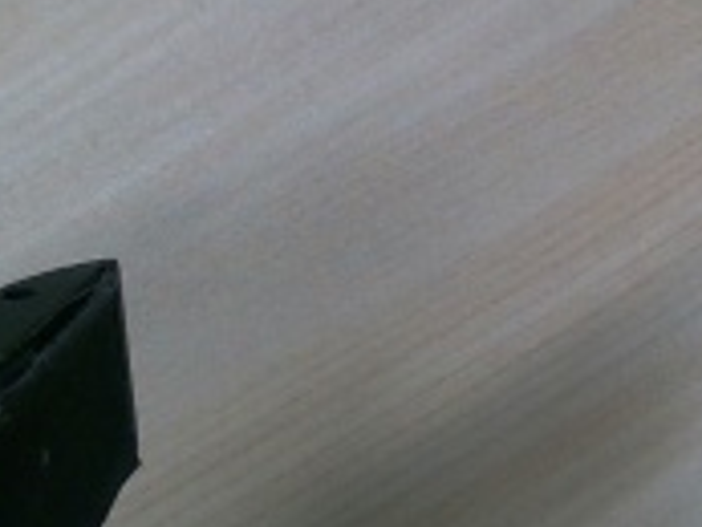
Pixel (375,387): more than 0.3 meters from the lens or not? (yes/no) no
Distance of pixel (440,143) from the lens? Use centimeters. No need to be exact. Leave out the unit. 14
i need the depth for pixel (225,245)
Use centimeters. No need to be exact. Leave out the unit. 14
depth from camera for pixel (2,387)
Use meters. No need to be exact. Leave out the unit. 0.07
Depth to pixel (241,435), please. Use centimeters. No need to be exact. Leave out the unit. 13
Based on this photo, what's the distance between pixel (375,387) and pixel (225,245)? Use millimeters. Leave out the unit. 31
